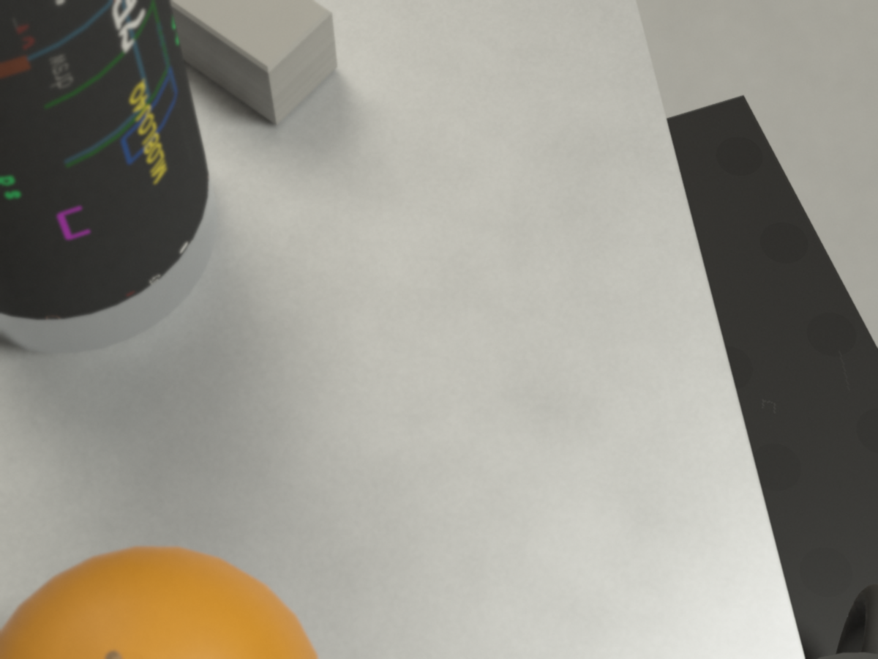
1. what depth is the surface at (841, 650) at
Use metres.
The camera is 0.585 m from the surface at (841, 650).
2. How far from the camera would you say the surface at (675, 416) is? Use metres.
Estimated at 0.354 m.
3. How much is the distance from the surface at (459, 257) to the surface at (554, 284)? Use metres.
That's roughly 0.021 m.
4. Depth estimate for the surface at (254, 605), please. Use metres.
About 0.288 m.
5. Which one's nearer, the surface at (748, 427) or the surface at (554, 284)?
I'd say the surface at (554, 284).
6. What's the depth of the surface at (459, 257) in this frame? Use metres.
The depth is 0.372 m.
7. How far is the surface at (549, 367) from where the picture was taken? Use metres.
The camera is 0.359 m from the surface at (549, 367).
